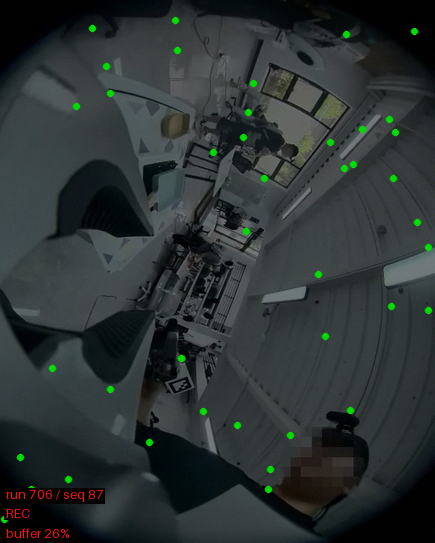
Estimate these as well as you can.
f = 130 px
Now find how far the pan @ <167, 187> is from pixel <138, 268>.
6.7 feet
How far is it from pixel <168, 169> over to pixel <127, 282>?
6.8 feet
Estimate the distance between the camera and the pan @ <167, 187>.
1.6 feet
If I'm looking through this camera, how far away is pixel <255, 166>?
12.2 feet
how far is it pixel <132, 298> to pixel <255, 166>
18.1 feet
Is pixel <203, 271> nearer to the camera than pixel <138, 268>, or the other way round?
pixel <138, 268>
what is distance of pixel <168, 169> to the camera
1.5 feet
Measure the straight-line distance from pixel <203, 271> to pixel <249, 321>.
6.2 feet
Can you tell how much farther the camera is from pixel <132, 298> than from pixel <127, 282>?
1.3 feet
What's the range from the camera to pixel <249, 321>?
11.2 feet
